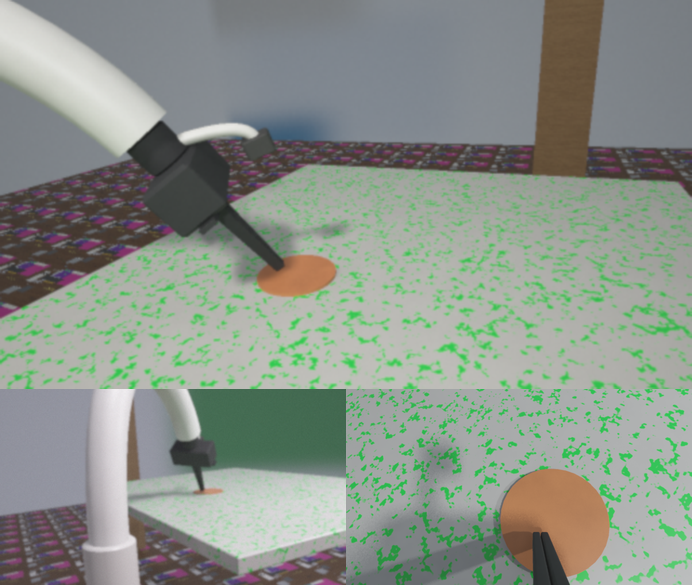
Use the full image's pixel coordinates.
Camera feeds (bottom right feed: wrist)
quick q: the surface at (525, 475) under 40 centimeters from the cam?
Yes

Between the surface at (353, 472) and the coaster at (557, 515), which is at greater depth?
The surface at (353, 472)

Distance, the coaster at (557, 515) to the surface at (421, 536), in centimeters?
13.5 centimeters

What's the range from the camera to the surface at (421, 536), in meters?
0.154 meters

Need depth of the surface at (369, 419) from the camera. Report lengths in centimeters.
21.4 centimeters

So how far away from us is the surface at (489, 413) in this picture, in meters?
0.196 meters

